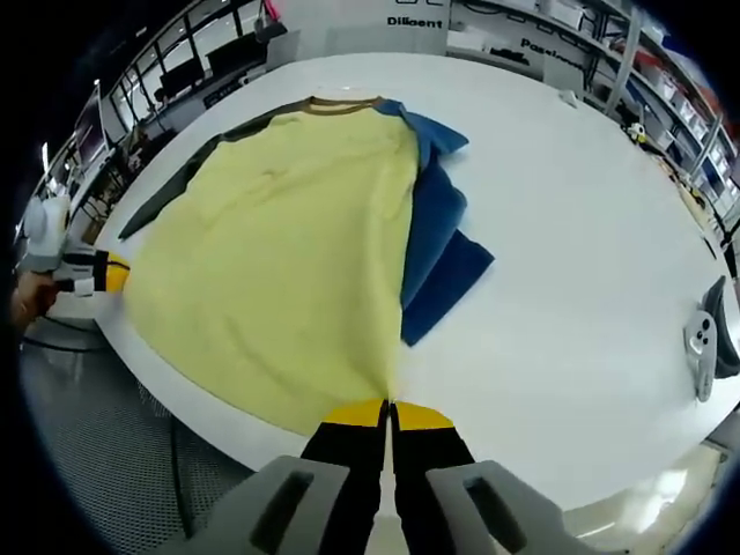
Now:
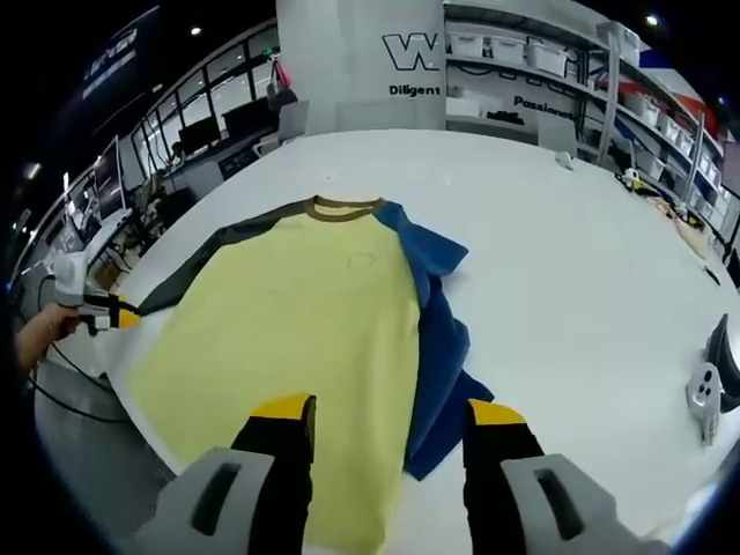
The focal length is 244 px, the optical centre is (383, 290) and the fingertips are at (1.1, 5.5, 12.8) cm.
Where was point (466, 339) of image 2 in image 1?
[463, 201]
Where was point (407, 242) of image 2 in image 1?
[408, 123]
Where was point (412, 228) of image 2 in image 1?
[412, 116]
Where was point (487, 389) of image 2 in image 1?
[485, 249]
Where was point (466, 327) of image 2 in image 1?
[464, 196]
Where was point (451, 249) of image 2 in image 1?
[451, 135]
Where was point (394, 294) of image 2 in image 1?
[392, 168]
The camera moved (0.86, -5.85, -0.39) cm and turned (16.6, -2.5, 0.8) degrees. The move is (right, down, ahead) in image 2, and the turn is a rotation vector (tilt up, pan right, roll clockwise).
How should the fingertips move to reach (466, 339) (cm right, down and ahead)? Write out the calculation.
Match in image 1: (463, 201)
Lens distortion: too large to triangulate
Estimated depth: about 18.9 cm
Right of the camera: about 6.8 cm
Down from the camera: about 4.0 cm
From the fingertips = (right, down, depth) - fingertips = (6.8, 4.0, 18.9) - (1.1, 5.5, 12.8) = (5.7, -1.5, 6.1) cm
Would the fingertips close on that exact spot? no
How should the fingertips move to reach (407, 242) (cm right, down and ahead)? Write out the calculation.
Match in image 1: (408, 123)
Lens distortion: too large to triangulate
Estimated depth: about 27.2 cm
Right of the camera = (x - centre x) * depth / focal length = (407 - 383) * 27.2 / 244 = 2.7 cm
Down from the camera = (y - centre y) * depth / focal length = (242 - 290) * 27.2 / 244 = -5.4 cm
From the fingertips = (right, down, depth) - fingertips = (2.7, -5.4, 27.2) - (1.1, 5.5, 12.8) = (1.6, -10.9, 14.4) cm
Would the fingertips close on that exact spot? no
